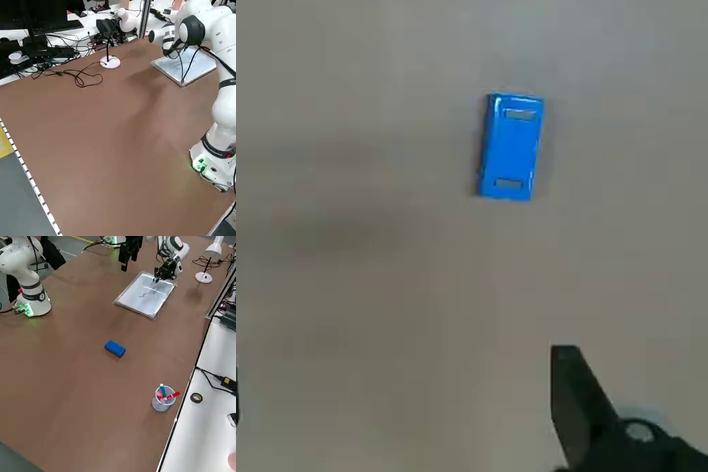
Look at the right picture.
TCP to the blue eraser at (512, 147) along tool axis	396 mm.
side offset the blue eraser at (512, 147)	Right 93 mm.
